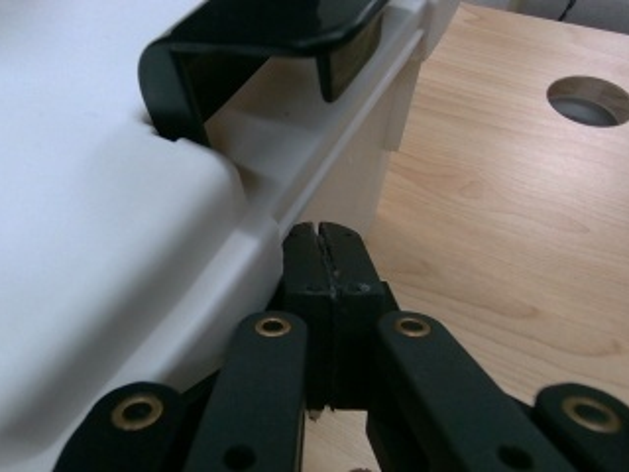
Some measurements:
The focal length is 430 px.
(1) How much distance separates the camera from the spot at pixel x=248, y=370?
Solution: 6.1 centimeters
(2) Depth to the spot at pixel x=610, y=294, please.
Solution: 20.4 centimeters
(3) Quick one: depth of the spot at pixel x=458, y=223?
Solution: 22.8 centimeters
(4) So how far away from us is the spot at pixel x=346, y=419 in this picture?
Solution: 17.4 centimeters
